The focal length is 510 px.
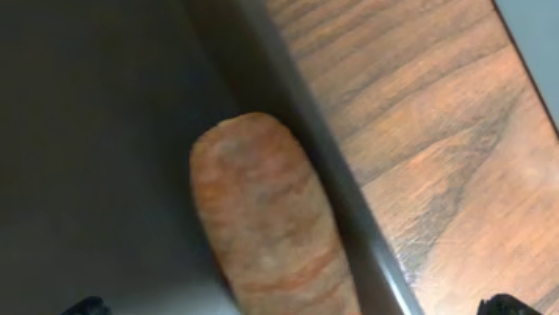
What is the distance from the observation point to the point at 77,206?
118 millimetres

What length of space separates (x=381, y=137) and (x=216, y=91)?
0.047m

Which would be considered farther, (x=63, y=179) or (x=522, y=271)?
(x=522, y=271)

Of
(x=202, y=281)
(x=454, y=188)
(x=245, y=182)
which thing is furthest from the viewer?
(x=454, y=188)

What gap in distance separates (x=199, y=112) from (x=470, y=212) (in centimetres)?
8.4

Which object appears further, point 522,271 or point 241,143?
point 522,271

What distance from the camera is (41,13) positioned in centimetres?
11.4

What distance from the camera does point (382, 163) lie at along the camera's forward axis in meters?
0.141

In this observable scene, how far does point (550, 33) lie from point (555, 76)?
0.044ft

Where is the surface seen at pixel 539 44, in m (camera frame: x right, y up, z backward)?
(0.074, 0.032, -0.142)

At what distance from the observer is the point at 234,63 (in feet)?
0.412

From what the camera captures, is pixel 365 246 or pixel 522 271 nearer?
pixel 365 246

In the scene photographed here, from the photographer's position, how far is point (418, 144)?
144 millimetres

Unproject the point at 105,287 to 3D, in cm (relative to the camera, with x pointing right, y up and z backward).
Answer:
(-4.0, -3.0, -12.0)

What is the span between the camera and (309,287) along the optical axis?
10.8cm

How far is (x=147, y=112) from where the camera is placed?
0.398 ft

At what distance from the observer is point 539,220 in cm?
15.6

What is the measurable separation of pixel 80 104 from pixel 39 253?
0.114ft

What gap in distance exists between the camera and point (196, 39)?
0.406 ft

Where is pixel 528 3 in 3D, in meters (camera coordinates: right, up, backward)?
(0.069, 0.043, -0.138)

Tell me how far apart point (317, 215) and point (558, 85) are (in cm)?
8.9

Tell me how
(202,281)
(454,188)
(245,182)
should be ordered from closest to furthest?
(245,182) → (202,281) → (454,188)

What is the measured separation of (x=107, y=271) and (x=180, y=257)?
17 mm
